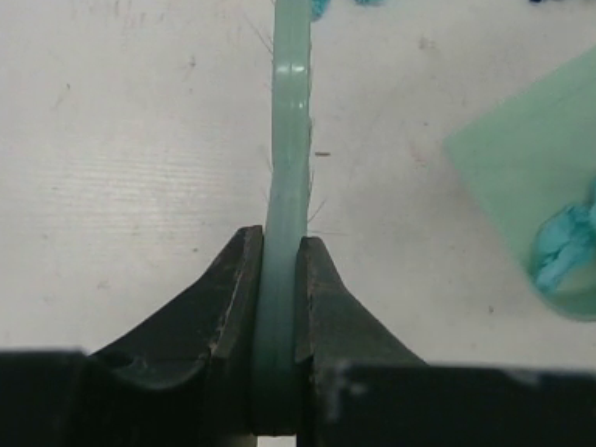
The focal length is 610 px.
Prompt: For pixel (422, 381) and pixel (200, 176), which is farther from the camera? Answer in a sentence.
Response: That would be pixel (200, 176).

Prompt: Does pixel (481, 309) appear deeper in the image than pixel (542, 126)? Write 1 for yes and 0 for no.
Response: 1

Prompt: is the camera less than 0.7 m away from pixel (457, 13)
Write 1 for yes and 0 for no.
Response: 1

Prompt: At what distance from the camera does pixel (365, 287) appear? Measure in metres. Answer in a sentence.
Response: The camera is 0.484 m from pixel (365, 287).

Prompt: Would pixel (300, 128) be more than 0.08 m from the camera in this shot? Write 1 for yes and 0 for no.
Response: 1

